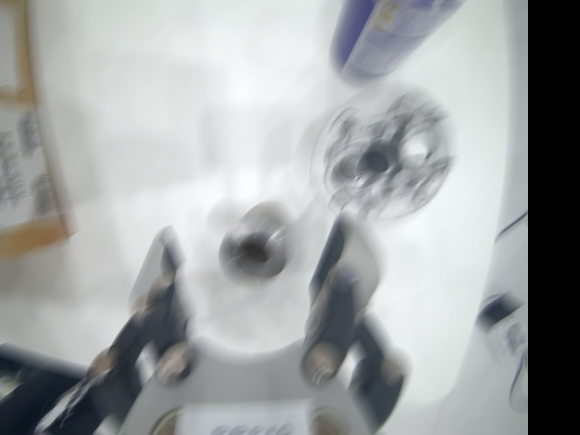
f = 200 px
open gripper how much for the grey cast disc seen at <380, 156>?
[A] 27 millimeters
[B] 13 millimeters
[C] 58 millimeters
C

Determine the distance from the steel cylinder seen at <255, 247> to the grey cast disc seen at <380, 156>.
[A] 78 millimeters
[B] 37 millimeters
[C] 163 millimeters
A

